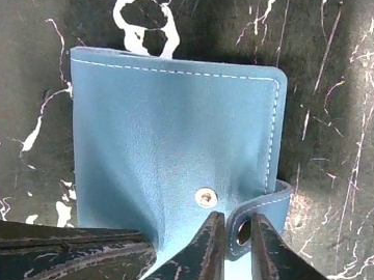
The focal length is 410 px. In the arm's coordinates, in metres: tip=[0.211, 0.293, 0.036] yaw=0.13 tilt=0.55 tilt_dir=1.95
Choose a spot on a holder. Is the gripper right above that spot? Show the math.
Holder: at (167, 138)
Spot straight below the gripper: (239, 226)
Error right in the picture ≈ -0.027 m
Error up in the picture ≈ 0.031 m
Picture right, in the arm's axes = (cos(yaw), sin(yaw)) = (cos(0.13), sin(0.13)) = (0.992, 0.130)
Picture up, in the arm's axes = (-sin(yaw), cos(yaw)) = (-0.130, 0.992)
Move = error right × picture right + error up × picture up = -0.027 × (0.992, 0.130) + 0.031 × (-0.130, 0.992) = (-0.031, 0.027) m
Goal = tip + move = (0.211, 0.293) + (-0.031, 0.027) = (0.180, 0.320) m
Distance to move = √((-0.031)² + 0.027²) = 0.041 m
Lined up (within 0.02 m)? 0.041 ≥ 0.02, so no
